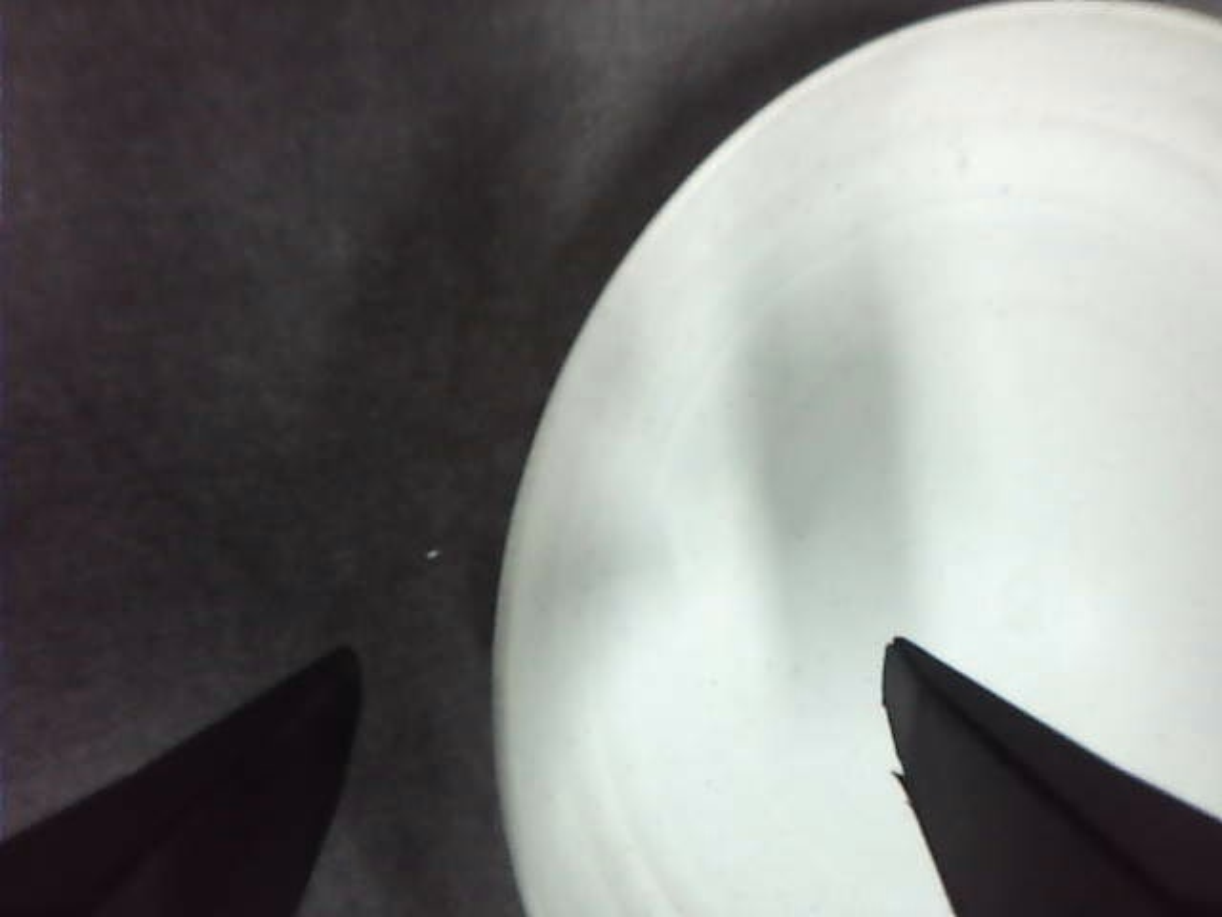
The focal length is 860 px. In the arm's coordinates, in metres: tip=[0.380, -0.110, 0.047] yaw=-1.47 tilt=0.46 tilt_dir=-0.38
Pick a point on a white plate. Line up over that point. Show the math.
White plate: at (917, 383)
Where the gripper would land: (613, 653)
Error right in the image: about 0.058 m
Error up in the image: about 0.045 m
Image right, in the arm's axes = (cos(yaw), sin(yaw)) = (cos(-1.47), sin(-1.47)) = (0.101, -0.995)
Image up, in the arm's axes = (-sin(yaw), cos(yaw)) = (0.995, 0.101)
Move = error right * image right + error up * image up = 0.058 * (0.101, -0.995) + 0.045 * (0.995, 0.101) = (0.051, -0.053) m
New position = tip + move = (0.380, -0.110) + (0.051, -0.053) = (0.431, -0.163) m
Distance to move = sqrt(0.051^2 + (-0.053)^2) = 0.074 m
Lined up before moving (within 0.02 m)? 0.074 >= 0.02, so no
